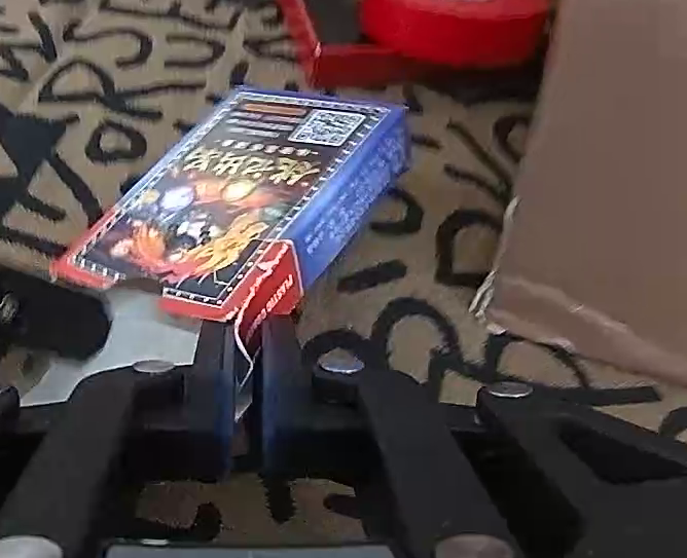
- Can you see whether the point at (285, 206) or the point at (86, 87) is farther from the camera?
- the point at (86, 87)
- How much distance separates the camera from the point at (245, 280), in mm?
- 149 mm
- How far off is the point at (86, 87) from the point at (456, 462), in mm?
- 240 mm
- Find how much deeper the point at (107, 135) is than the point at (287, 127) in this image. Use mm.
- 54 mm
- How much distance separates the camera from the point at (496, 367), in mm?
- 207 mm
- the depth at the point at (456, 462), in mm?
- 77 mm
